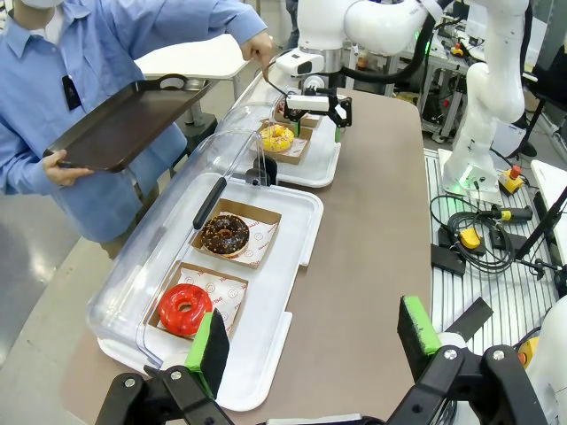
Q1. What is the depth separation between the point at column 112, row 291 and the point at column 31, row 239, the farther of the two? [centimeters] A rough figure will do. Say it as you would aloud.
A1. One hundred twenty-six centimetres.

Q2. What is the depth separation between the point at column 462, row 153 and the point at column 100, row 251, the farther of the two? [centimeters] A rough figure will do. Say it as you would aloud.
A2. Sixty-eight centimetres.

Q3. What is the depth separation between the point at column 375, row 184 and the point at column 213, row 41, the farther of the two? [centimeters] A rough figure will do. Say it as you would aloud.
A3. Seventy-six centimetres.

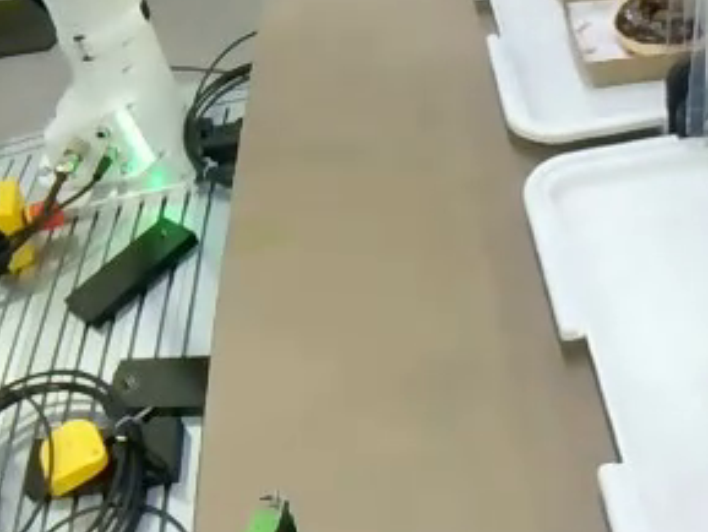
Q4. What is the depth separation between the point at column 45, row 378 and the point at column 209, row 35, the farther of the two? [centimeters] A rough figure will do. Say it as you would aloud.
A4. Two hundred five centimetres.

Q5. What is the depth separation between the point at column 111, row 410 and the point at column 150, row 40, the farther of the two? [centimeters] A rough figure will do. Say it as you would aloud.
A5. Twenty-five centimetres.

